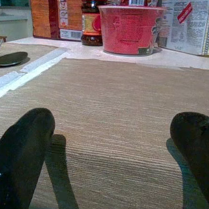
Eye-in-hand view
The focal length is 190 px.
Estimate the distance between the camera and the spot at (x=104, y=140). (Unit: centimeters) about 12.0 cm
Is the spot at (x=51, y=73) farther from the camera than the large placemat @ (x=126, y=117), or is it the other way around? the spot at (x=51, y=73)
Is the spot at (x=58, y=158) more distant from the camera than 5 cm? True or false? true
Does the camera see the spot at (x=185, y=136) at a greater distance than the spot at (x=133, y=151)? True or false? false
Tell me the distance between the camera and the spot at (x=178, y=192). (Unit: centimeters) about 10.1 cm
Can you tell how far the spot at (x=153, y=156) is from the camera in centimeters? about 10.9 cm
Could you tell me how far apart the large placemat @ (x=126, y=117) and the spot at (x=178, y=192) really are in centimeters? about 6.2 cm
